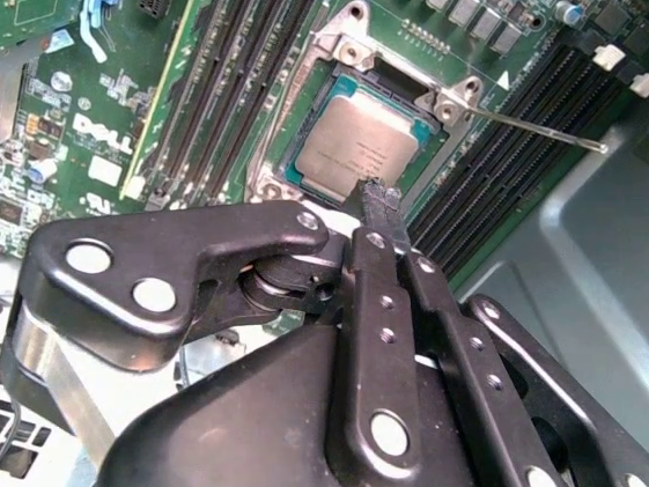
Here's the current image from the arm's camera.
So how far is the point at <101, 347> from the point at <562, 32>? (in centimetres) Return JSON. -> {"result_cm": 19}
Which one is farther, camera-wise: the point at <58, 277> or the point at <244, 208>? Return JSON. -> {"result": "point at <244, 208>"}
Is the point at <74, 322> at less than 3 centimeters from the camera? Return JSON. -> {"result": false}
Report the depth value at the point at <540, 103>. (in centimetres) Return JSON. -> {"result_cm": 19}
